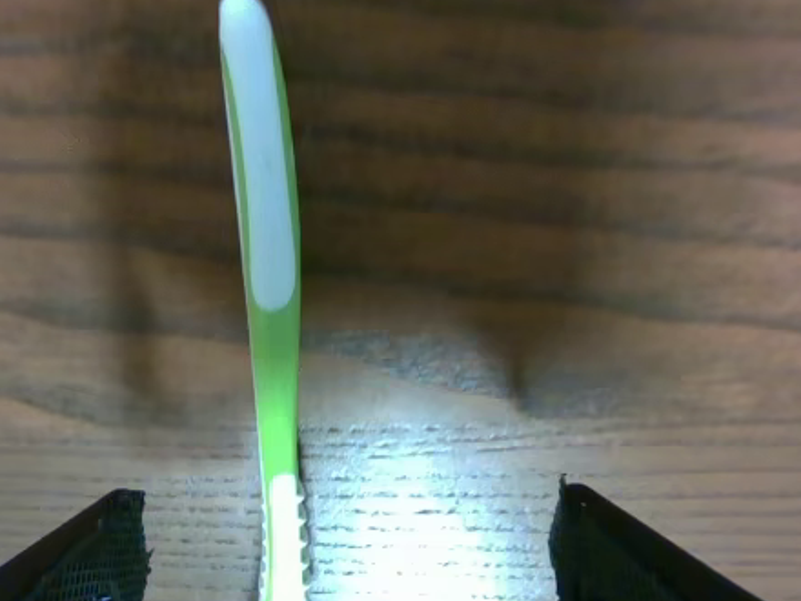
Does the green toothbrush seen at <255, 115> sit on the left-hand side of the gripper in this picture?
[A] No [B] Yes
B
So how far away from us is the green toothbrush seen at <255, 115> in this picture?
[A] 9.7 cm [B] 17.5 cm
A
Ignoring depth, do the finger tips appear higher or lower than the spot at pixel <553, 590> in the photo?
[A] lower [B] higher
B
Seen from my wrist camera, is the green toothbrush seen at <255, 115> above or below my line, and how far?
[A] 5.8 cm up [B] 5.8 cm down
A
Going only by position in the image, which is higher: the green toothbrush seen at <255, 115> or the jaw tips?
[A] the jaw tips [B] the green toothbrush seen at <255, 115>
B
